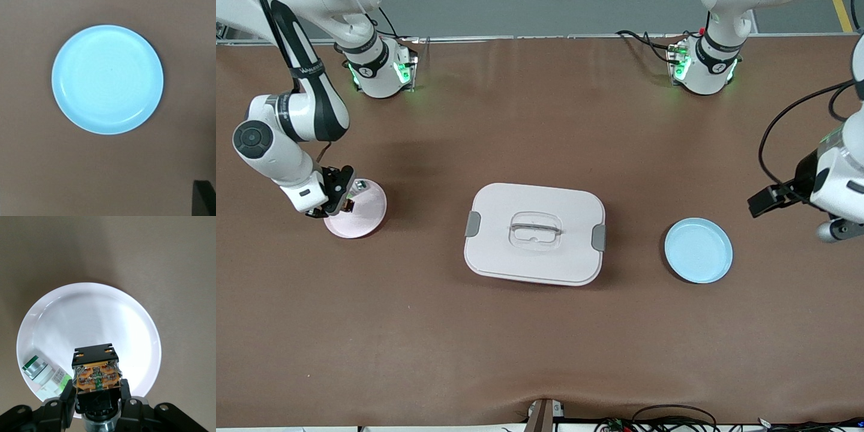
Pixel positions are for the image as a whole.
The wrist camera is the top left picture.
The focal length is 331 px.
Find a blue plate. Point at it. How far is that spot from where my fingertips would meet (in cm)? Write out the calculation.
Where the fingertips would meet: pixel (94, 198), depth ≈ 16.4 cm
Blue plate: pixel (107, 80), depth ≈ 56.4 cm
Forward = object depth − fingertip depth = 56.4 − 16.4 = 40.0 cm
Right of the fingertips ≈ -0.4 cm
Down from the fingertips ≈ -5.2 cm
Total distance = √(forward² + right² + down²) = √(40.0² + (-0.4)² + (-5.2)²) = 40.3 cm
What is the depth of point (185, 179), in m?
0.60
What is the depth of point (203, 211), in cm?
13.1
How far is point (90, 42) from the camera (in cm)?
55.1
